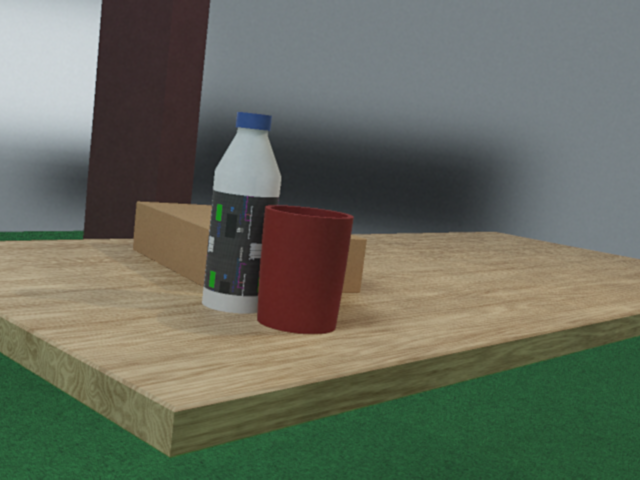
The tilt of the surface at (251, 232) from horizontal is 90 deg.
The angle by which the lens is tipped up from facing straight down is 83 deg.
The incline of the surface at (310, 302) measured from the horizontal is 87 deg.
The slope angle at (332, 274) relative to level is 88 deg.
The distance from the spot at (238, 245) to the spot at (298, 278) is 7 centimetres.
